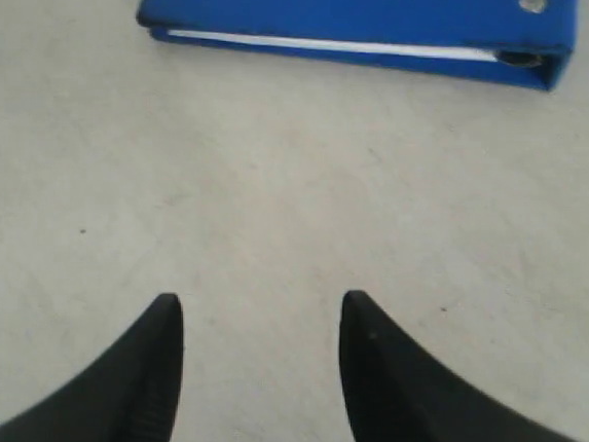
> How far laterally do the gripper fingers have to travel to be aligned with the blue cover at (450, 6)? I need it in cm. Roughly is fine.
right: 6
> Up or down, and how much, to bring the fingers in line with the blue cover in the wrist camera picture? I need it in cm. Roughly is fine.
up: 7
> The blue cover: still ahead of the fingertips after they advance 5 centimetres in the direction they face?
Yes
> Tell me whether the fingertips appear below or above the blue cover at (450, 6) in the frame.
Below
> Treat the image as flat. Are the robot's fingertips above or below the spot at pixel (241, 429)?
Above
